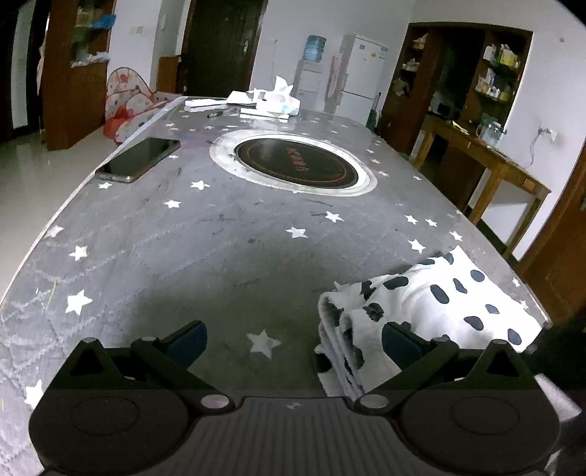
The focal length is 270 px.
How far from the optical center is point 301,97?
135.44 inches

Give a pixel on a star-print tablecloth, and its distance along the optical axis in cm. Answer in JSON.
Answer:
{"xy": [220, 256], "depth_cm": 25.1}

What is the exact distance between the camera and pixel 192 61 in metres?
2.935

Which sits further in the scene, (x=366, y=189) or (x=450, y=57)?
(x=450, y=57)

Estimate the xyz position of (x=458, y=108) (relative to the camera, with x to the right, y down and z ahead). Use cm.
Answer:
(256.4, -233.7, 322.1)

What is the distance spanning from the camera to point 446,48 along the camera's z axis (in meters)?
2.456

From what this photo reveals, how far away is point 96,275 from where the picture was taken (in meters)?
0.196

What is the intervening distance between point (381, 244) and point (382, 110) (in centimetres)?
422.9

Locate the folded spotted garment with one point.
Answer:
[440,299]

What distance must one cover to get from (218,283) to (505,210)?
242.0cm

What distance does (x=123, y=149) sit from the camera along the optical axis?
402mm

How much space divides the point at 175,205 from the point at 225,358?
0.665 ft

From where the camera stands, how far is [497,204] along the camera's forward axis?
72.68 inches

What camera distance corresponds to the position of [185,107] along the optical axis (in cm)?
68.6

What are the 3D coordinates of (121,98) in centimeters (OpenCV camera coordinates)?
(-193.7, -177.4, 218.5)

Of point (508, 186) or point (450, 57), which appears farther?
point (450, 57)

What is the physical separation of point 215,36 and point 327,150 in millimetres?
3798

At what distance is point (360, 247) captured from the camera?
312 millimetres
